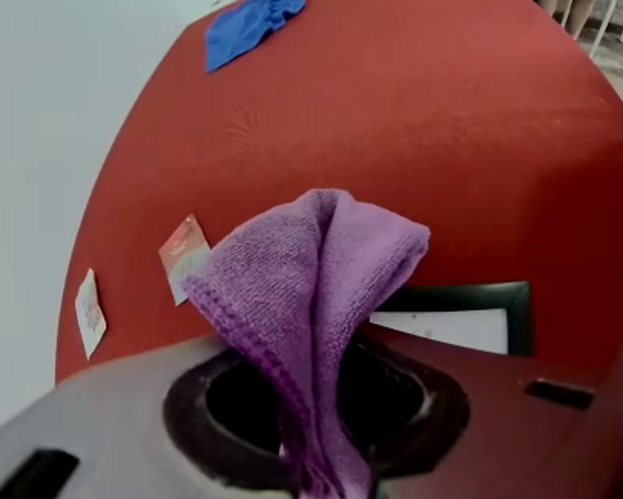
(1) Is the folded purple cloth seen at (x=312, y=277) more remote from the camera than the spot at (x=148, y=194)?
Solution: no
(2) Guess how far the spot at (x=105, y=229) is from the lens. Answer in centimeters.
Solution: 28.1 cm or so.
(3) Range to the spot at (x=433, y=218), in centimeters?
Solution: That's 14.8 cm.
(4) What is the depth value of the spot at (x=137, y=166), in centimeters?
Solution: Around 29.2 cm.
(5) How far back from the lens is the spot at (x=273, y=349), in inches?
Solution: Approximately 2.8 in.
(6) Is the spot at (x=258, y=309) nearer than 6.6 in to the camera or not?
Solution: yes
